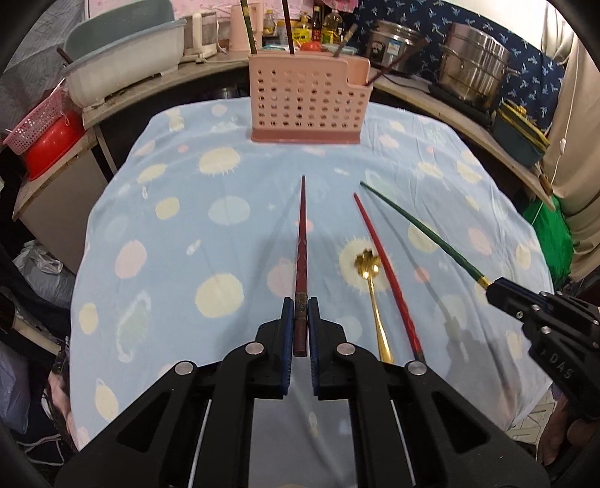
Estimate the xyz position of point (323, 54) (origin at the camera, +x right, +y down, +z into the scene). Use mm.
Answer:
(37, -302, 277)

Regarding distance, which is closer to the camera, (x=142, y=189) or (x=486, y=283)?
(x=486, y=283)

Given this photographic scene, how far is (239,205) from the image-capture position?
0.857 ft

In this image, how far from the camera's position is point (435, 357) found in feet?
0.561

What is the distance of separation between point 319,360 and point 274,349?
0.018m

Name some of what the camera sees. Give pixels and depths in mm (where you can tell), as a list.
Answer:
- desk (158, 240): 222 mm
- pink basket (308, 101): 295 mm
- maroon chopstick (301, 232)

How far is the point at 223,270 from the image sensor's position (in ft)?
0.694

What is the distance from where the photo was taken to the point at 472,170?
0.357 m

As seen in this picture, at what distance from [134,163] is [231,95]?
24.89 inches

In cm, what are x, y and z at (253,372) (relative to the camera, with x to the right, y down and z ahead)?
(-1.6, 4.5, 7.0)

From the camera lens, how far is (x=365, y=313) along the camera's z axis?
19.8 centimetres

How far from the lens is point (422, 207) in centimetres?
28.7

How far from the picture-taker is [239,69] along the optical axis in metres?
0.690

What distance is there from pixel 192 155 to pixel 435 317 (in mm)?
387

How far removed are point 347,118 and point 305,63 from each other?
0.385 feet

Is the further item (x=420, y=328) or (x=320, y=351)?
(x=420, y=328)

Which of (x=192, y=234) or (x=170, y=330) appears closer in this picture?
(x=170, y=330)

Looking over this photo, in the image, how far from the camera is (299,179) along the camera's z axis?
0.295 metres
